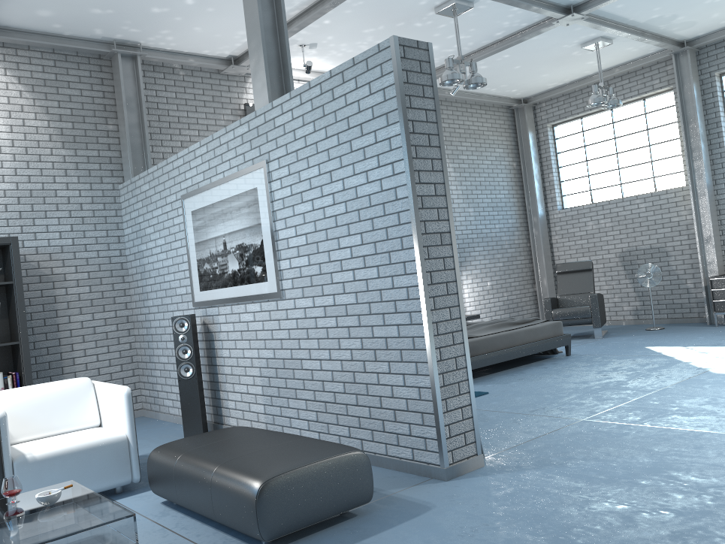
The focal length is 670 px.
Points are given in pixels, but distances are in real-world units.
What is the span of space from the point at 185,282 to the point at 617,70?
24.9 ft

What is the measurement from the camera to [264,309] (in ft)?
16.6

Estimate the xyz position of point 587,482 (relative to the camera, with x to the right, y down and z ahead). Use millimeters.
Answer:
(1146, 1067, 3394)

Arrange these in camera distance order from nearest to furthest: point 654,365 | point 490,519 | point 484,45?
point 490,519 < point 654,365 < point 484,45

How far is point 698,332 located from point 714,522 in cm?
665

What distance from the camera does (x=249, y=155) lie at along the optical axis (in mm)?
5043

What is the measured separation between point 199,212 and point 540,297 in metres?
7.41

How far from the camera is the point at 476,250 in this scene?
10.8 m

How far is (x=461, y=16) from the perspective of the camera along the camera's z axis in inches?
295

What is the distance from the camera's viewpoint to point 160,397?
22.2ft

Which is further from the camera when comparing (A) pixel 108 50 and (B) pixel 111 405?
(A) pixel 108 50

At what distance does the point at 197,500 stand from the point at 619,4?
713 cm

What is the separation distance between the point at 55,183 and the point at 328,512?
5.15 metres

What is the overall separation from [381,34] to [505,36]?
168 centimetres

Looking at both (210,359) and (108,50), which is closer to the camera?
(210,359)

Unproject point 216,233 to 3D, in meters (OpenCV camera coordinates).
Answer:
(-1.21, -0.32, 5.52)

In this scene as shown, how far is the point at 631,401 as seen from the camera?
5106 millimetres

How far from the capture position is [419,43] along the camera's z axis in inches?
152

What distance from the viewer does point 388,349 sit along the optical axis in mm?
3982

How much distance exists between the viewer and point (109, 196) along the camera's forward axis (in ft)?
23.4

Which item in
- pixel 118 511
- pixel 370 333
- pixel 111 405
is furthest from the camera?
pixel 111 405

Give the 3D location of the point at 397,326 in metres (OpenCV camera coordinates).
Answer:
(0.21, 0.32, 3.90)

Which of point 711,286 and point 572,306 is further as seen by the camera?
point 572,306
